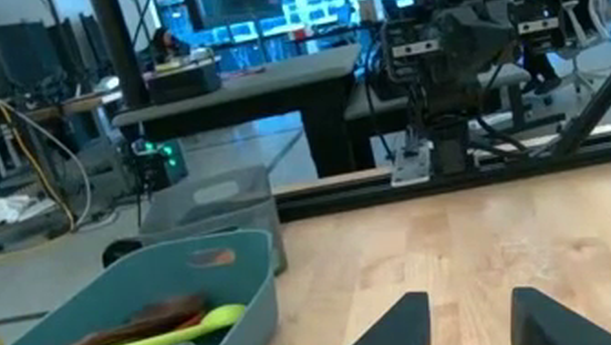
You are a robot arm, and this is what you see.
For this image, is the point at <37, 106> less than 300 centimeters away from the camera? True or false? false
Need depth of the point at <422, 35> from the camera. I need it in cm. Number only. 57.5
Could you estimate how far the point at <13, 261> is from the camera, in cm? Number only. 417.7
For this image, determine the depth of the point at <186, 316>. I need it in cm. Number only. 51.0
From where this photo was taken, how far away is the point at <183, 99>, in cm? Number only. 120.3
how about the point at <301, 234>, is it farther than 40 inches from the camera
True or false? false
